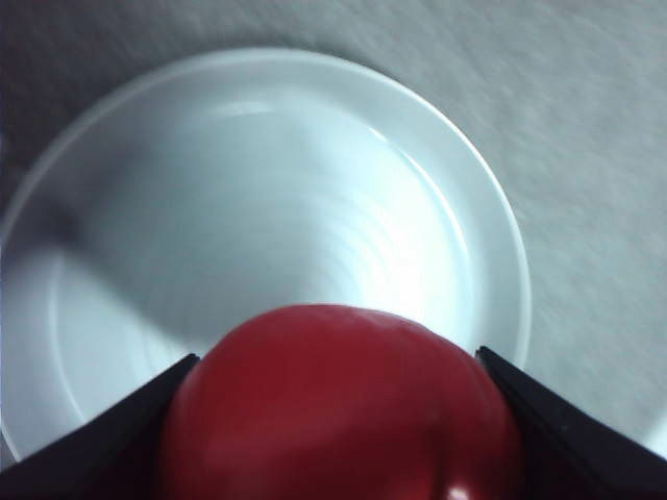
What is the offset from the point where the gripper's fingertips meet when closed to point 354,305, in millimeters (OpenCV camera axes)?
(4, -8, 62)

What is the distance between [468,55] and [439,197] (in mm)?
56

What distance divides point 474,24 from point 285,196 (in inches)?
3.93

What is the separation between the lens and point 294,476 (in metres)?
0.07

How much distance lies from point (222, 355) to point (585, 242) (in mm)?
183

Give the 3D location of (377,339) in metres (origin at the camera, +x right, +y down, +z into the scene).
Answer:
(0.007, 0.016, 0.085)

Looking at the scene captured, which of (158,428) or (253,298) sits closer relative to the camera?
(158,428)

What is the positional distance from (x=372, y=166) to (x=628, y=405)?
17.9 cm

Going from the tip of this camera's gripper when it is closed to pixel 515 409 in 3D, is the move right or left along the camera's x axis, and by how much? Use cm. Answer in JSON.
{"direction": "right", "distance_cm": 3.4}

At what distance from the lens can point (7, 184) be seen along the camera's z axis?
154mm

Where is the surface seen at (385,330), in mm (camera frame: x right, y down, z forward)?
(8, 15, 88)

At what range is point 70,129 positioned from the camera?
0.14 m

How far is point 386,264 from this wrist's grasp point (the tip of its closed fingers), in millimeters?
69

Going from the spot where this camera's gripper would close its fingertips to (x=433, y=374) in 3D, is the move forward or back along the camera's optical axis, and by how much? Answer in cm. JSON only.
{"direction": "back", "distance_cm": 4.1}

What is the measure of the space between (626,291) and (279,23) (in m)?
0.19

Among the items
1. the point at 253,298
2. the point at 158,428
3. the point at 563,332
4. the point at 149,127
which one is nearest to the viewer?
the point at 158,428

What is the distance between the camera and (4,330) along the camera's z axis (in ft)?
0.48

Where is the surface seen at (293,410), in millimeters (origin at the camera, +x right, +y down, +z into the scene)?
(-8, 26, 75)

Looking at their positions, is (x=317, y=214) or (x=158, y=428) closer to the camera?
(x=158, y=428)

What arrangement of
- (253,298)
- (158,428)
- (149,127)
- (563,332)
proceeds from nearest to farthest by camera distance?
(158,428), (149,127), (253,298), (563,332)

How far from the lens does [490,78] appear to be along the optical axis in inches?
7.44

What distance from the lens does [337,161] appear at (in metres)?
0.17

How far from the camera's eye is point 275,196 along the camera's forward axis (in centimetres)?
17.0

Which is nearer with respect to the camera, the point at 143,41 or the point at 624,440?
the point at 624,440

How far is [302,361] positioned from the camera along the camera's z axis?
0.265 feet

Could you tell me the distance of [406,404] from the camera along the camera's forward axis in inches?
3.02

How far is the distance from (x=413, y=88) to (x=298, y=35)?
0.05 m
